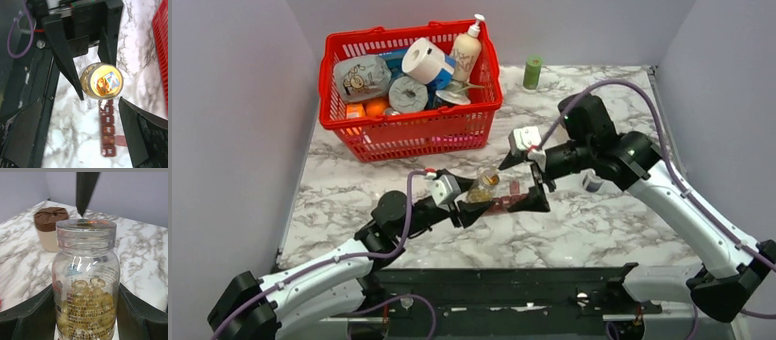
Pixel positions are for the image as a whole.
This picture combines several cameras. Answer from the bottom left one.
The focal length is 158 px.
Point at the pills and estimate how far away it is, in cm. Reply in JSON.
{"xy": [84, 305], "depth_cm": 10.3}
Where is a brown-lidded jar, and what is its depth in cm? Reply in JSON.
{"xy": [50, 228], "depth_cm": 46.9}
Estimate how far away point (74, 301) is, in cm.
10.3
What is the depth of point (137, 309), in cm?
8.4
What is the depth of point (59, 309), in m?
0.11
